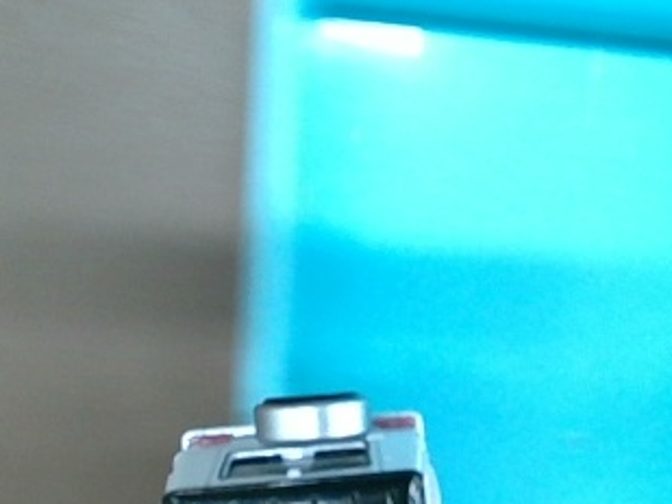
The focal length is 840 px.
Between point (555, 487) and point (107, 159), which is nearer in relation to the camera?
point (107, 159)

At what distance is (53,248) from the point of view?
0.963 feet

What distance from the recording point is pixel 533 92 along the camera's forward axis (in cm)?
29.7

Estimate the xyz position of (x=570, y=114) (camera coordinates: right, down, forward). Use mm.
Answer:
(84, -49, 299)

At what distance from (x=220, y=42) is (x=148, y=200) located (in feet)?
0.193

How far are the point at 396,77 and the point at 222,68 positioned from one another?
59 millimetres

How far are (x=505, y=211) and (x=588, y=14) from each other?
0.073m

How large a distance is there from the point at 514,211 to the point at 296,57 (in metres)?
0.093

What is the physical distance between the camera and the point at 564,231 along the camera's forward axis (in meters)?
0.305

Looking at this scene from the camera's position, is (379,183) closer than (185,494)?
No

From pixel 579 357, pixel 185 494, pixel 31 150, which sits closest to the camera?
pixel 185 494

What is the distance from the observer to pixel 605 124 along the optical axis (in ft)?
0.986

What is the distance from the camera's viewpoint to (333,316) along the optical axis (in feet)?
0.994

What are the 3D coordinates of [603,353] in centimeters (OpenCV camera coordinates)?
(10.1, 3.8, 31.3)

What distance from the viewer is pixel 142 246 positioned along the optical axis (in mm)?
296

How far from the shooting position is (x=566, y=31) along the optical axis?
28.6 cm

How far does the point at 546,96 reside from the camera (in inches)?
11.71
